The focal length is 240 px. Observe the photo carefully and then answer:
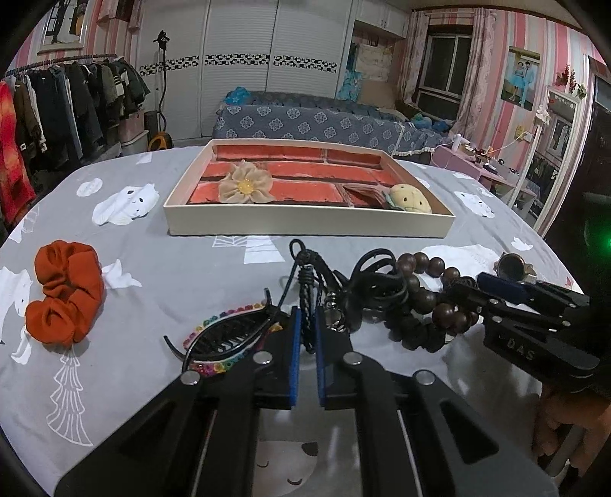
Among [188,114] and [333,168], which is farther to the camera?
[188,114]

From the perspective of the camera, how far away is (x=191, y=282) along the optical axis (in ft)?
0.565

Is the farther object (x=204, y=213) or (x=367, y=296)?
(x=204, y=213)

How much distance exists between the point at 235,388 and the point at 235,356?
6.4cm

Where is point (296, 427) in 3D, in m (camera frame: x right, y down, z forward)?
(-0.005, 0.097, 0.103)

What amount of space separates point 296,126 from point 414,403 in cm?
151.4

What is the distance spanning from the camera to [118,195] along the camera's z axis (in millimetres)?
251

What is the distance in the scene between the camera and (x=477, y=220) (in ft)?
1.082

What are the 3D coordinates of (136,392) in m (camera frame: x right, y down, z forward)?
(-0.104, 0.087, 0.097)

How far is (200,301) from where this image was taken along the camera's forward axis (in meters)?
0.160

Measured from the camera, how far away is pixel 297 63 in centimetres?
250.0

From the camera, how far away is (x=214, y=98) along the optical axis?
2.570 metres

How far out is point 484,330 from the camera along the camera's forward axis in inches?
6.46

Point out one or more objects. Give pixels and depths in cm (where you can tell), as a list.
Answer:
- yellow plush clip [411,199]: 25.1 cm
- orange scrunchie [64,290]
- cream tray [305,224]: 22.8 cm
- beige fabric flower [246,185]: 25.8 cm
- rainbow-edged black hair clip [228,337]: 12.3 cm
- black braided cord bracelet [307,290]

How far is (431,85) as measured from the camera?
2.416 m

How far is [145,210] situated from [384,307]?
27.5 centimetres

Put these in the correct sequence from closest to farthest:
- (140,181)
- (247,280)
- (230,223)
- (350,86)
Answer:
1. (247,280)
2. (230,223)
3. (140,181)
4. (350,86)

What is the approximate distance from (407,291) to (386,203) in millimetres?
133
